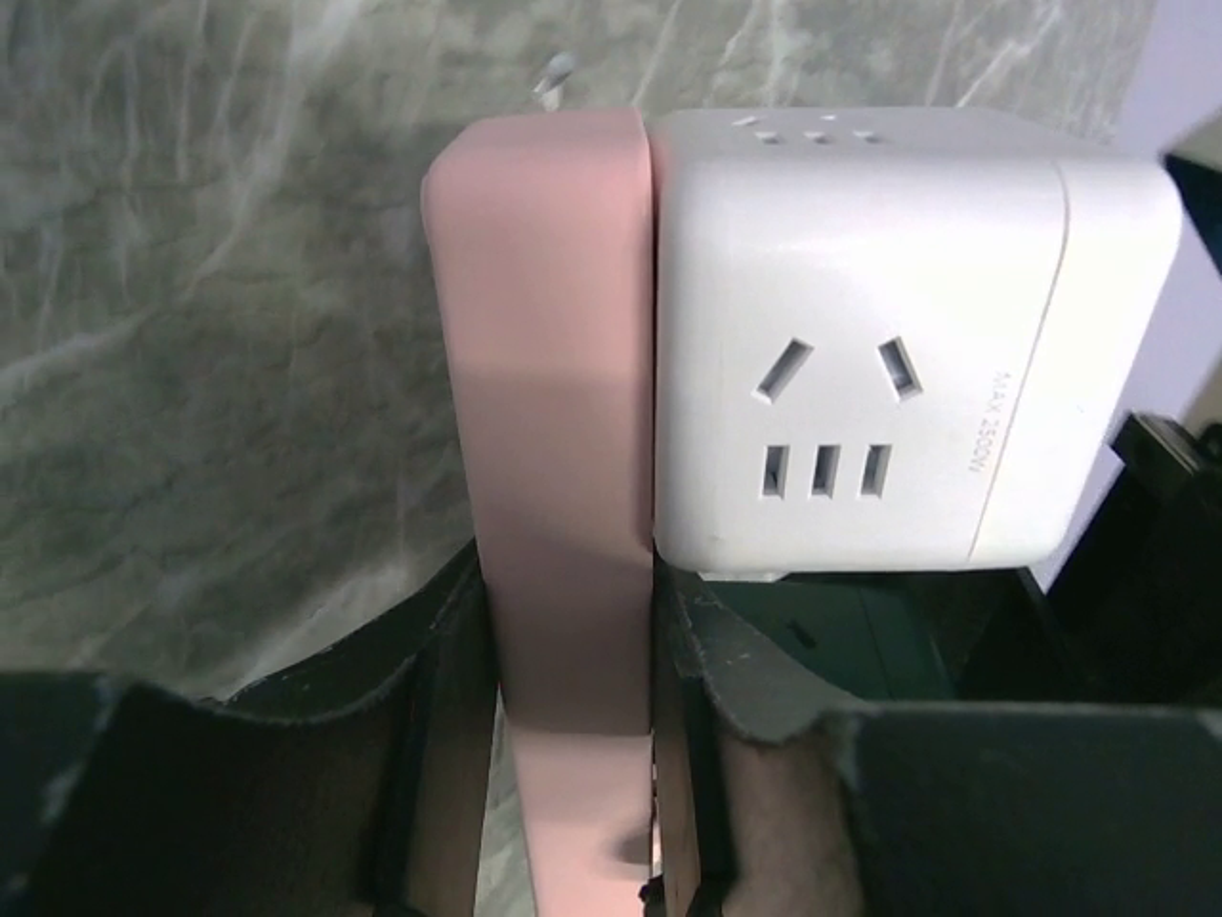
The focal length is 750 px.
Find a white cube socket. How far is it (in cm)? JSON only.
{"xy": [909, 295], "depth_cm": 8.8}
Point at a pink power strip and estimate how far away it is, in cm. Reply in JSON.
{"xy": [537, 199], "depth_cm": 8.8}
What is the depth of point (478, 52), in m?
0.140
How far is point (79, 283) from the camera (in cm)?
10.5
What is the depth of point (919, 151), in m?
0.091
